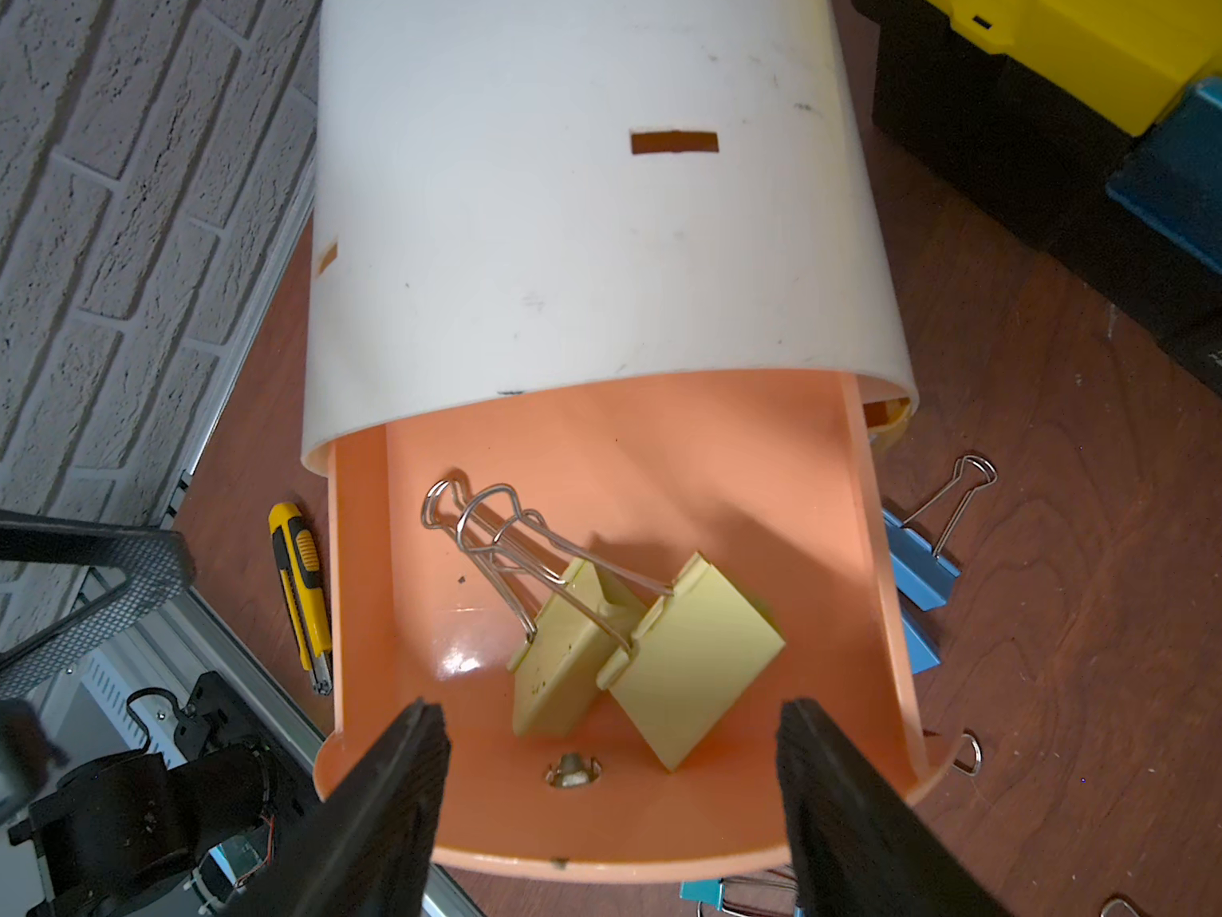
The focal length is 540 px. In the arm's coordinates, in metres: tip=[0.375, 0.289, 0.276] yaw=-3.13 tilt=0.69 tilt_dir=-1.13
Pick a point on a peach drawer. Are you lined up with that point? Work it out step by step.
Peach drawer: at (618, 472)
Going straight down, the gripper lands at: (693, 652)
Gap right in the image ≈ -0.028 m
Gap up in the image ≈ 0.051 m
Image right, in the arm's axes = (cos(yaw), sin(yaw)) = (cos(-3.13), sin(-3.13)) = (-1.000, -0.012)
Image up, in the arm's axes = (-sin(yaw), cos(yaw)) = (0.012, -1.000)
Move = gap right × image right + gap up × image up = -0.028 × (-1.000, -0.012) + 0.051 × (0.012, -1.000) = (0.029, -0.051) m
Goal = tip + move = (0.375, 0.289) + (0.029, -0.051) = (0.404, 0.238) m
Length of the move = √(0.029² + (-0.051)²) = 0.059 m
Lined up (within 0.02 m)? 0.059 ≥ 0.02, so no
